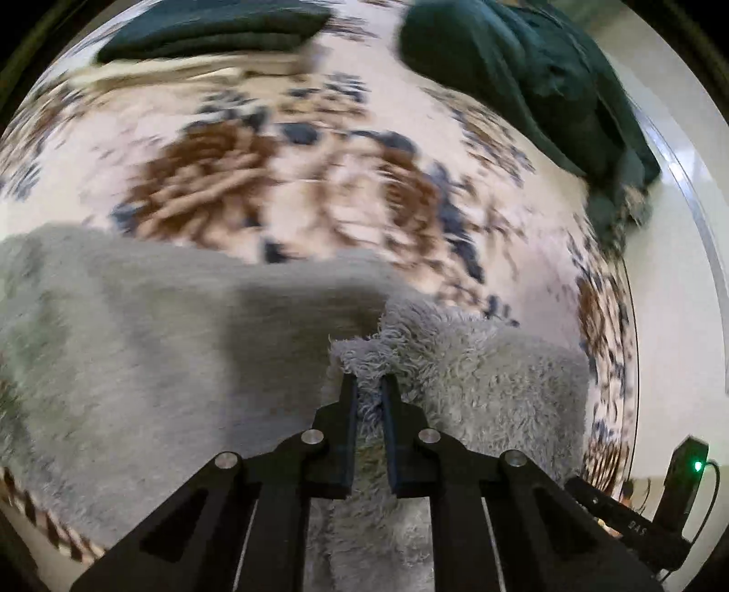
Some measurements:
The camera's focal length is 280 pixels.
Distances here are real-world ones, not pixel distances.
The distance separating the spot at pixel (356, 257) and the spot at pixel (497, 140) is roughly 42 cm.
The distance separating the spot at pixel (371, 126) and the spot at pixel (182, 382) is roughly 35 cm.
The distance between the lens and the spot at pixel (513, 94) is 38 cm.
